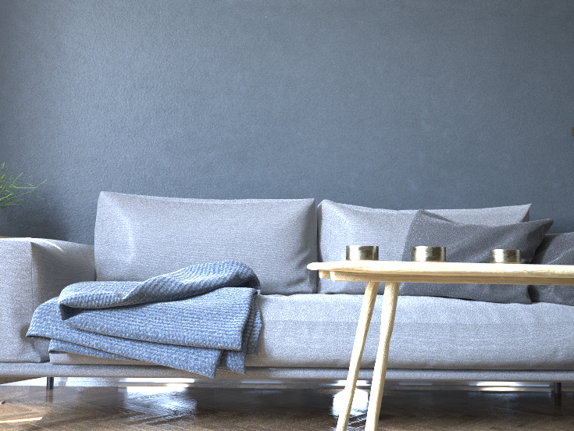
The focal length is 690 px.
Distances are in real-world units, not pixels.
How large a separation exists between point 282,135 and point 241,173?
0.25m

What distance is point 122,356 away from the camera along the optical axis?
1961 millimetres

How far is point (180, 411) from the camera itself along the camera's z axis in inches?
97.0

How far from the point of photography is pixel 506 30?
317cm

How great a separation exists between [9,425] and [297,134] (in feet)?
5.34

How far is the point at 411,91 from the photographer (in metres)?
3.11

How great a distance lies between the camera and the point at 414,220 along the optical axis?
8.72ft

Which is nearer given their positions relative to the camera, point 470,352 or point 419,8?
point 470,352

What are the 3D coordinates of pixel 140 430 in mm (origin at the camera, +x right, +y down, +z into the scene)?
(-462, 677, 2183)

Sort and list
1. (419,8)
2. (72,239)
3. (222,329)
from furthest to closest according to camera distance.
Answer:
(419,8)
(72,239)
(222,329)

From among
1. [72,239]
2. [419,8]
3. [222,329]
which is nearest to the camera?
[222,329]

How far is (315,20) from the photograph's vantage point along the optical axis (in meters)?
3.10

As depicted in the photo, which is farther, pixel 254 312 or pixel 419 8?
pixel 419 8

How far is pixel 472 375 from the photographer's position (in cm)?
210

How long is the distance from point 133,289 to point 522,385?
1.88 meters

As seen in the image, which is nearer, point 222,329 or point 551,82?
point 222,329

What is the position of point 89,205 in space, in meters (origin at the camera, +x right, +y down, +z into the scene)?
(-0.85, -0.04, 2.97)

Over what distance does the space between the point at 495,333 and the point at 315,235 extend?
0.88 m

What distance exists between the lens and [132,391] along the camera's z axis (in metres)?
2.81

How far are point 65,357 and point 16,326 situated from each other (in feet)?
0.59

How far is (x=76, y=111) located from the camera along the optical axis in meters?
2.99

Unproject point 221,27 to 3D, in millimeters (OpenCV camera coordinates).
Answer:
(-292, -837, 3062)

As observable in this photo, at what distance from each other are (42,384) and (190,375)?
1153mm
